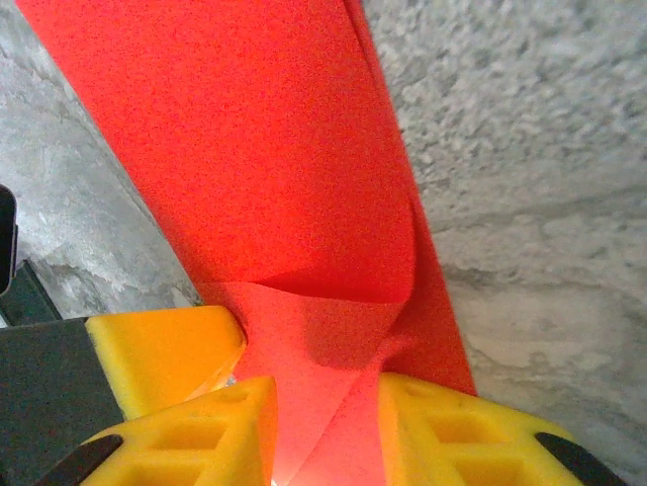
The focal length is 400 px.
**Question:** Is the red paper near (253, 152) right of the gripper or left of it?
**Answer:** The lateral correction needed for the red paper near (253, 152) is to the left.

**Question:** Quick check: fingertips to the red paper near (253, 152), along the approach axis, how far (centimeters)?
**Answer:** The gripper's remaining advance to be level with the red paper near (253, 152) is 1.9 cm.

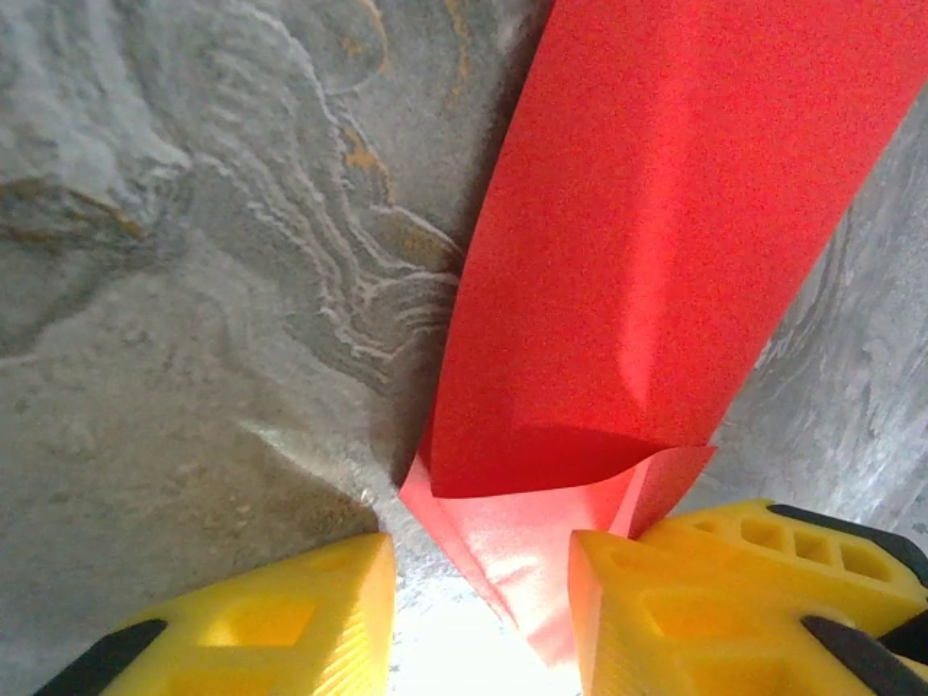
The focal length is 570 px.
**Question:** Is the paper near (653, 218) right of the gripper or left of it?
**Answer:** The lateral correction needed for the paper near (653, 218) is to the right.

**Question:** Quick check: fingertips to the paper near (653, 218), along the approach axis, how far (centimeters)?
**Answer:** The gripper's remaining advance to be level with the paper near (653, 218) is 2.1 cm.

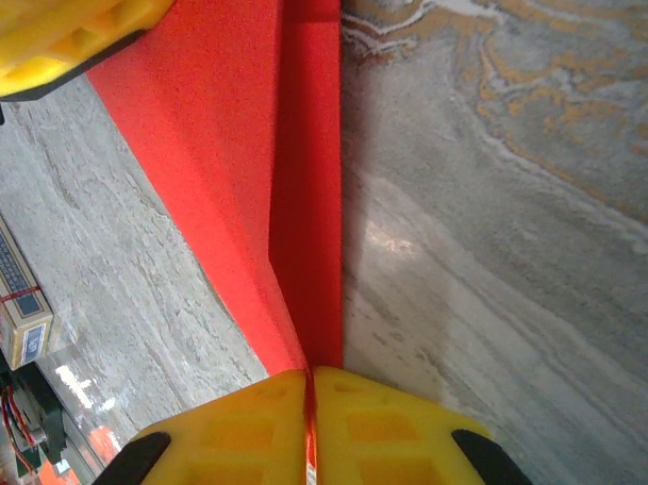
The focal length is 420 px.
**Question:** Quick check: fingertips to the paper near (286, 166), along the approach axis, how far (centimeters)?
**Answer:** The gripper's remaining advance to be level with the paper near (286, 166) is 0.6 cm.

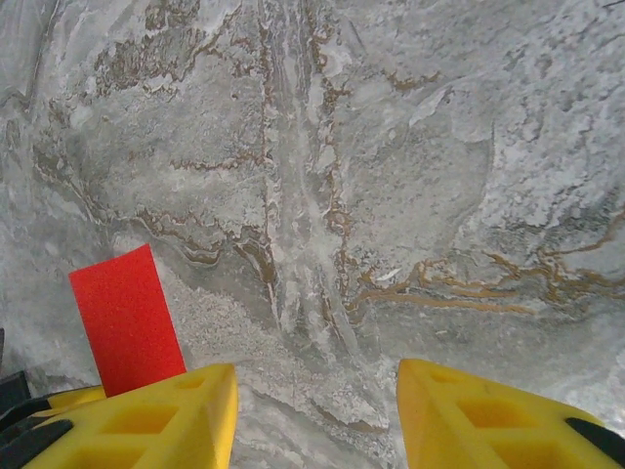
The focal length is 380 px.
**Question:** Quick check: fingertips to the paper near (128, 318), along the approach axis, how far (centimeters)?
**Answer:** The gripper's remaining advance to be level with the paper near (128, 318) is 14.1 cm.

